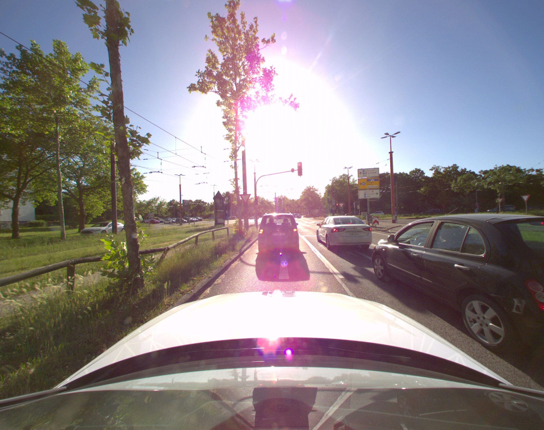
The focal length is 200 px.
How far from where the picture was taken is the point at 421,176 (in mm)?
64493

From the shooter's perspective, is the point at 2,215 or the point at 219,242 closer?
the point at 219,242

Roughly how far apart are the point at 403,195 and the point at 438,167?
15.1 meters

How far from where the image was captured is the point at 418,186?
61288 millimetres

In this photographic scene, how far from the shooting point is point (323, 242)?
11.0 meters

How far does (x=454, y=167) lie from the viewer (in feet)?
201

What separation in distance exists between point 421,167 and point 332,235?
74.0 meters

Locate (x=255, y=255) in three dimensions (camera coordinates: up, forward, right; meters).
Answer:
(-1.58, 7.83, -0.77)

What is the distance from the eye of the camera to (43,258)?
7297mm

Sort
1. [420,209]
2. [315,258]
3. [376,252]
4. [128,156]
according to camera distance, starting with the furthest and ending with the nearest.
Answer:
[420,209]
[315,258]
[376,252]
[128,156]

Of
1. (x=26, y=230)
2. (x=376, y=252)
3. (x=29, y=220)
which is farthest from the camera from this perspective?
(x=29, y=220)

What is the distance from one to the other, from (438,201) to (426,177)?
8.79 m

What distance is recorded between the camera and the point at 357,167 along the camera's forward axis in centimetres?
2201

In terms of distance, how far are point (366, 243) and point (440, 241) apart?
4.75 metres

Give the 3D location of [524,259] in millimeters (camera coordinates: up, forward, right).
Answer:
(-471, 2113, 2585)

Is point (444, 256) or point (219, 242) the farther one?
point (219, 242)

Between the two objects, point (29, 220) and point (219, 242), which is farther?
point (29, 220)

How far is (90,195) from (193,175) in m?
19.4

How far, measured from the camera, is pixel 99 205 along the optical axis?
31.8 metres

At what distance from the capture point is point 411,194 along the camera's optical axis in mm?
58641

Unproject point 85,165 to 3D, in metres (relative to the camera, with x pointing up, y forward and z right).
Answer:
(5.43, 23.21, -21.73)

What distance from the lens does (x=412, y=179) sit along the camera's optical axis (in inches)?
2368

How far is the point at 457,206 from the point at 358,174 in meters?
55.6
